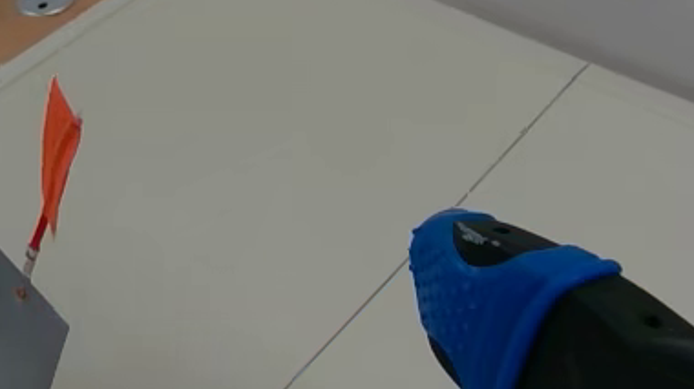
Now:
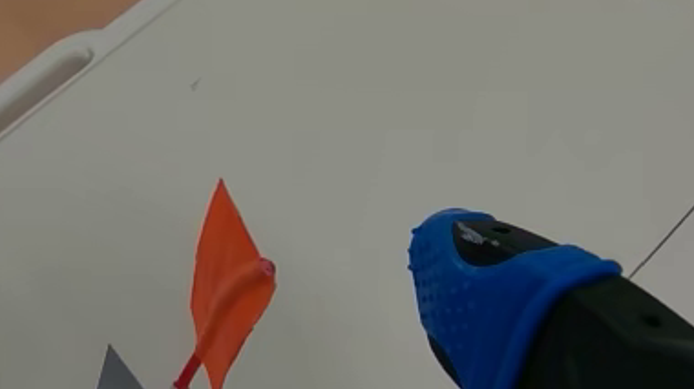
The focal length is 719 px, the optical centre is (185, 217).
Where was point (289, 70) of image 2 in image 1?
[159, 98]
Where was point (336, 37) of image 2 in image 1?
[199, 73]
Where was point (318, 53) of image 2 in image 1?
[183, 85]
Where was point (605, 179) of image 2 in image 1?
[400, 178]
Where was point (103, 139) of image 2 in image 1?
out of view
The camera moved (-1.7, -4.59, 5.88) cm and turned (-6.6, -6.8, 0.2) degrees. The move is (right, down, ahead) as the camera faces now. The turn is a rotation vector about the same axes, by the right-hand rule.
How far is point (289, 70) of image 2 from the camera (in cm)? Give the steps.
In image 1: (159, 98)
Lens distortion: small
With the camera's turn undone = (159, 98) rotated by (6.6, 6.8, -0.2) degrees = (244, 10)
Disparity in y = 10 - 70 = -60 px
Pixels from centre = 10 - 217 = -207 px
Depth = (focal length · move down - pixels from centre · move ahead) / disparity = (719 · (-4.59) - (-207) · 5.88) / (-60) = (-3300.21 - (-1217.16)) / (-60) = -2083.05 / (-60) = 34.7 cm
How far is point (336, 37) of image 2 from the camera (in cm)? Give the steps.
In image 1: (199, 73)
Lens distortion: small
With the camera's turn undone = (199, 73) rotated by (6.6, 6.8, -0.2) degrees = (286, -18)
Disparity in y = -18 - 37 = -55 px
Pixels from centre = -18 - 217 = -235 px
Depth = (focal length · move down - pixels from centre · move ahead) / disparity = (719 · (-4.59) - (-235) · 5.88) / (-55) = (-3300.21 - (-1381.8)) / (-55) = -1918.41 / (-55) = 34.9 cm
